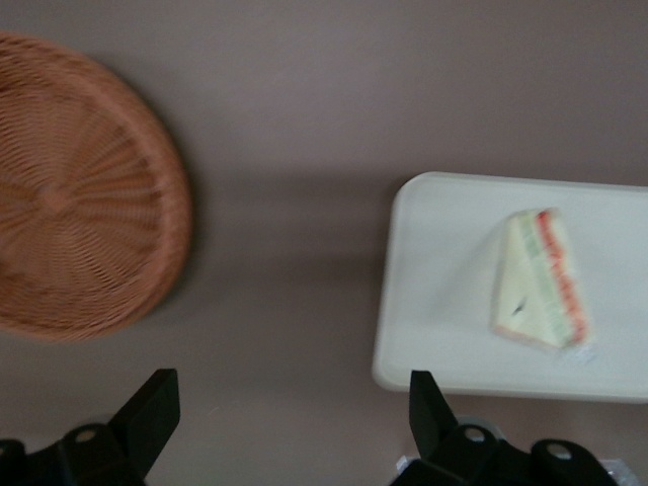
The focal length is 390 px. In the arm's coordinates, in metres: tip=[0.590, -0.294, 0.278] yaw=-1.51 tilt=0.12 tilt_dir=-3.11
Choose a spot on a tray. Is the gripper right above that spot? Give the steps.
Tray: at (446, 294)
Where the gripper would land: (314, 223)
Offset right in the image ~ 0.151 m
Offset up in the image ~ -0.085 m
Image right, in the arm's axes = (cos(yaw), sin(yaw)) = (cos(-1.51), sin(-1.51)) = (0.061, -0.998)
Image up, in the arm's axes = (-sin(yaw), cos(yaw)) = (0.998, 0.061)
Move = offset right * image right + offset up * image up = 0.151 * (0.061, -0.998) + (-0.085) * (0.998, 0.061) = (-0.076, -0.156) m
New position = tip + move = (0.590, -0.294) + (-0.076, -0.156) = (0.514, -0.450) m
Length of the move = sqrt((-0.076)**2 + (-0.156)**2) = 0.174 m
Lined up (within 0.02 m)? 0.174 >= 0.02, so no
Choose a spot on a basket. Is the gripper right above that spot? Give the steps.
Basket: at (82, 244)
Where the gripper would land: (314, 223)
Offset right in the image ~ -0.254 m
Offset up in the image ~ -0.018 m
Image right, in the arm's axes = (cos(yaw), sin(yaw)) = (cos(-1.51), sin(-1.51)) = (0.061, -0.998)
Image up, in the arm's axes = (-sin(yaw), cos(yaw)) = (0.998, 0.061)
Move = offset right * image right + offset up * image up = -0.254 * (0.061, -0.998) + (-0.018) * (0.998, 0.061) = (-0.033, 0.252) m
New position = tip + move = (0.590, -0.294) + (-0.033, 0.252) = (0.557, -0.042) m
Length of the move = sqrt((-0.033)**2 + 0.252**2) = 0.254 m
Lined up (within 0.02 m)? 0.254 >= 0.02, so no
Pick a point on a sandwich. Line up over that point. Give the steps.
Sandwich: at (542, 285)
Where the gripper would land: (314, 223)
Offset right in the image ~ 0.253 m
Offset up in the image ~ -0.069 m
Image right, in the arm's axes = (cos(yaw), sin(yaw)) = (cos(-1.51), sin(-1.51)) = (0.061, -0.998)
Image up, in the arm's axes = (-sin(yaw), cos(yaw)) = (0.998, 0.061)
Move = offset right * image right + offset up * image up = 0.253 * (0.061, -0.998) + (-0.069) * (0.998, 0.061) = (-0.053, -0.257) m
New position = tip + move = (0.590, -0.294) + (-0.053, -0.257) = (0.537, -0.551) m
Length of the move = sqrt((-0.053)**2 + (-0.257)**2) = 0.262 m
Lined up already (within 0.02 m)? 0.262 >= 0.02, so no
